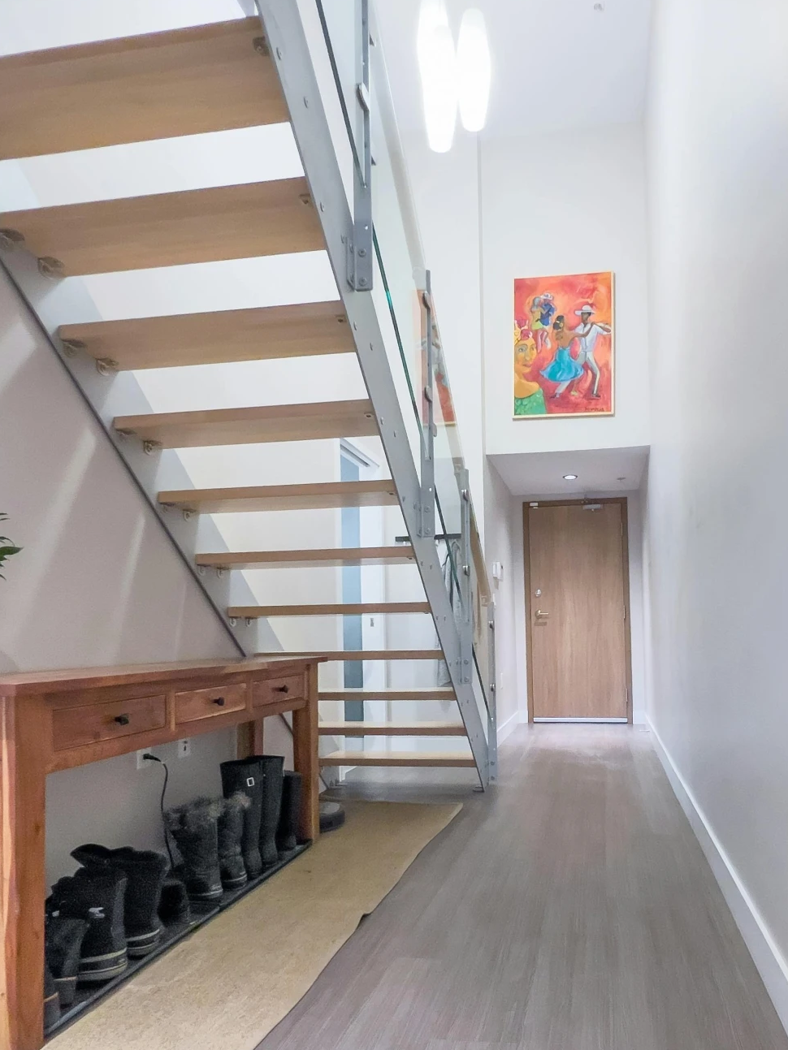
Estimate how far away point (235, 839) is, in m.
2.45
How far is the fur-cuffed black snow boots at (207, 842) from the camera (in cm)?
234.4
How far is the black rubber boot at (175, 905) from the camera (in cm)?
216.6
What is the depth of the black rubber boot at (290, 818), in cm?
297.1
